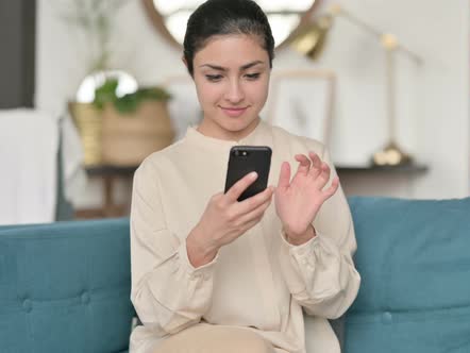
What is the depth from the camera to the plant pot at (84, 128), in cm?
513.3
